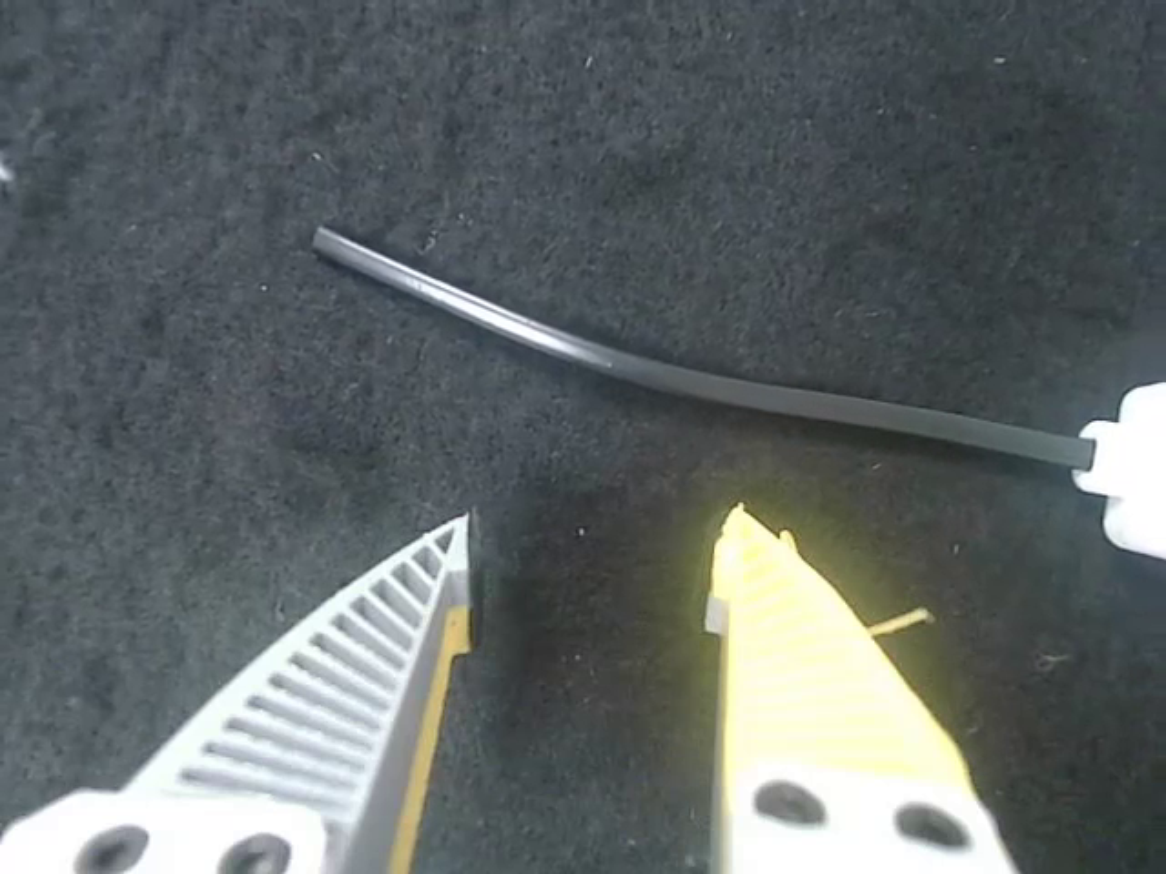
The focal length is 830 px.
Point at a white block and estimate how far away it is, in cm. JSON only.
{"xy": [1139, 488], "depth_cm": 12.8}
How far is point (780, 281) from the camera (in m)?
0.135
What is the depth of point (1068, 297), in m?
0.136
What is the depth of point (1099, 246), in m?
0.136
